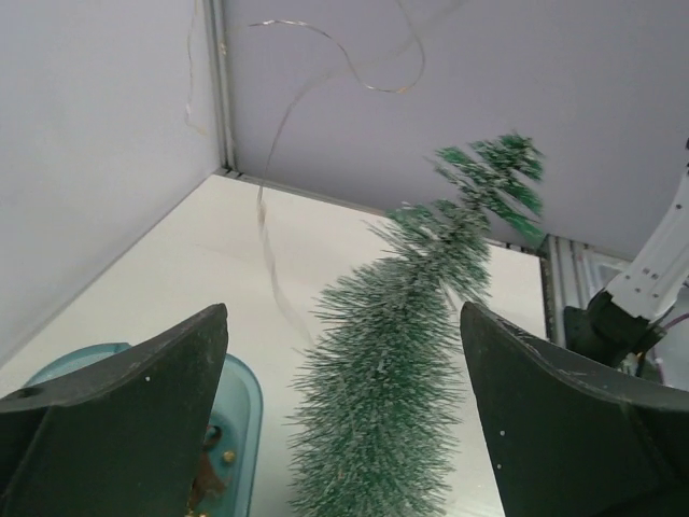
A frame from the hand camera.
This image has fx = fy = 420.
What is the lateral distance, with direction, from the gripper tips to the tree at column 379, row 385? 2.2 cm to the right or so.
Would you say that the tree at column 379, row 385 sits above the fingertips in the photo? No.
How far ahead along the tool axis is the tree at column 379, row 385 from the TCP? About 2.9 cm along the axis.
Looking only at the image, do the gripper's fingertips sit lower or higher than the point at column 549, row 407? In the image, the gripper's fingertips appear higher than the point at column 549, row 407.
